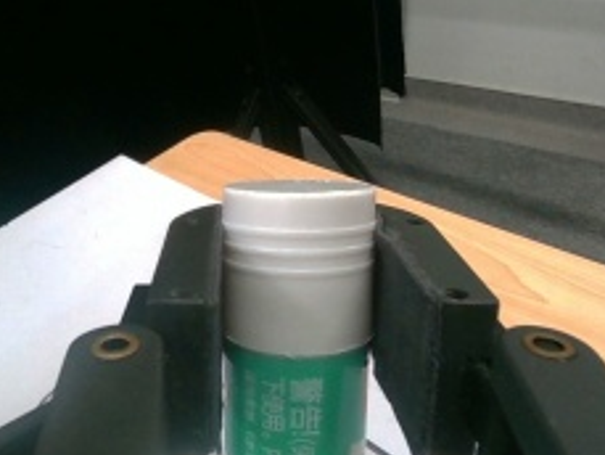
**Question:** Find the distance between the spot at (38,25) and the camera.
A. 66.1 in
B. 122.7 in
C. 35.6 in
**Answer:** C.

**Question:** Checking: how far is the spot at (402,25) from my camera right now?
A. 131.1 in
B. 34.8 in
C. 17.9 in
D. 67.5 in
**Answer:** D.

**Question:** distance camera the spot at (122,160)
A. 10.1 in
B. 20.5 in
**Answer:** B.

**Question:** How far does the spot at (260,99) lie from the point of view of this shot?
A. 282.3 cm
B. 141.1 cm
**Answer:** B.

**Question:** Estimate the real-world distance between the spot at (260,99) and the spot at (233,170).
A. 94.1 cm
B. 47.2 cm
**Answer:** A.

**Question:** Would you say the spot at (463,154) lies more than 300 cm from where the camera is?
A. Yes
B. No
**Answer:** B.

